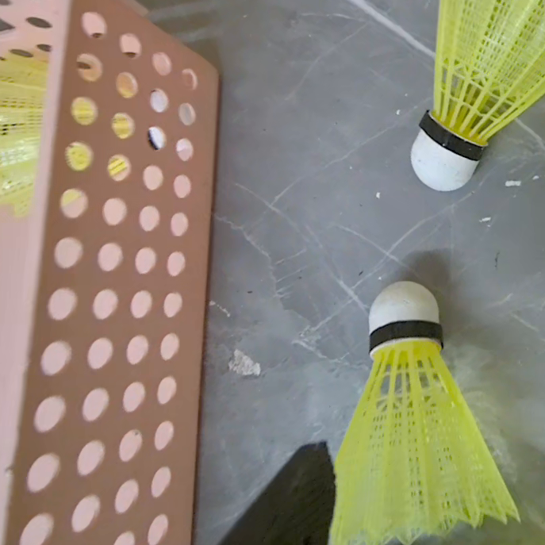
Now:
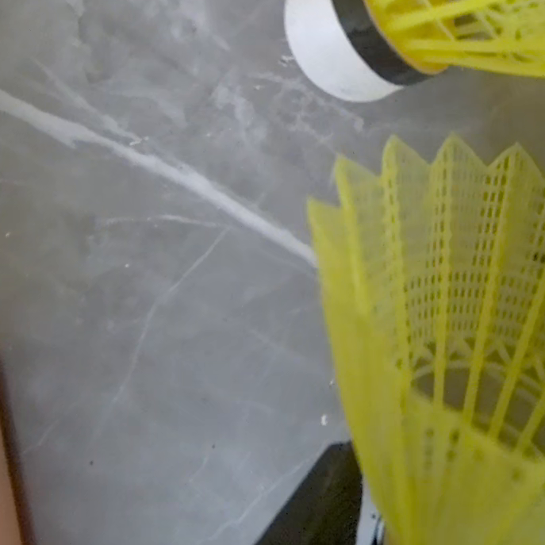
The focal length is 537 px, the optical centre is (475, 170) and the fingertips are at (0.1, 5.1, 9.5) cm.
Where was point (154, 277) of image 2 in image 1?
[323, 41]
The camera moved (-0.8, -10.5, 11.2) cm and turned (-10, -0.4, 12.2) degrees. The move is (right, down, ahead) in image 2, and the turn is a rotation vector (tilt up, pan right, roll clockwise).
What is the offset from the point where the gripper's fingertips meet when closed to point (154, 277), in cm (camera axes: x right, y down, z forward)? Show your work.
Same point in image 1: (323, 41)
Lens distortion: small, but non-square pixels can throw off triangulation
Estimated depth: about 12.5 cm
Right of the camera: about -7.5 cm
Down from the camera: about 2.3 cm
Offset = (right, down, depth) - fingertips = (-7.5, 2.3, 12.5) - (0.1, 5.1, 9.5) = (-7.6, -2.8, 3.0) cm
Between the fingers? no
